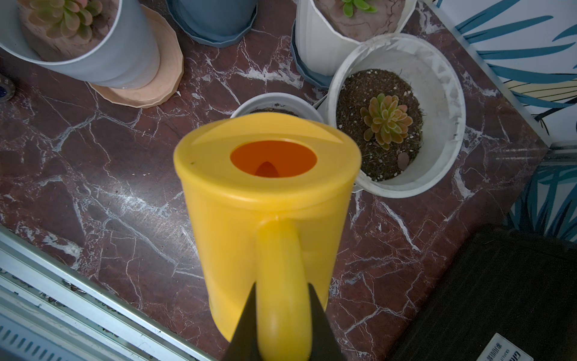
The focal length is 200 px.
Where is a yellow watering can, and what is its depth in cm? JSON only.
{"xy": [259, 202], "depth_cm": 7.0}
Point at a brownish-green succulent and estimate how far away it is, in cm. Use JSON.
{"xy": [385, 117], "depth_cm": 24.6}
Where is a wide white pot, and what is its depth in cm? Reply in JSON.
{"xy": [323, 47], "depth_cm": 25.6}
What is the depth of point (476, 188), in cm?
41.4
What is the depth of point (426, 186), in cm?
23.1
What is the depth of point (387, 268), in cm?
39.1
